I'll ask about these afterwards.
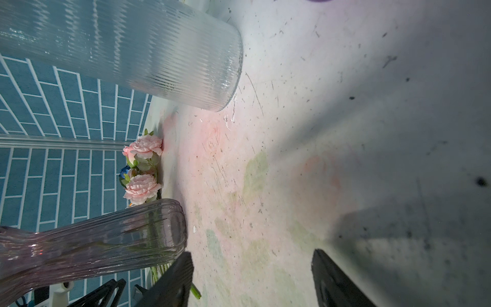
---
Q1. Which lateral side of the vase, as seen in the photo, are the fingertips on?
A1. Right.

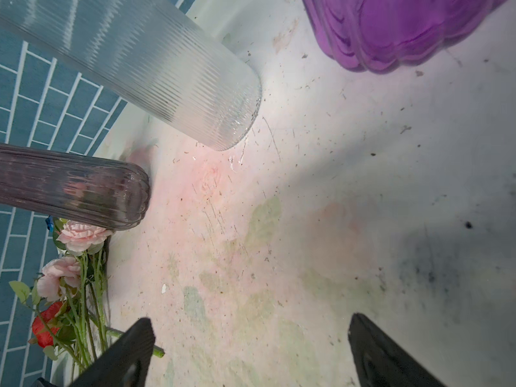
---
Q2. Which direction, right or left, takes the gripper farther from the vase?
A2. Right.

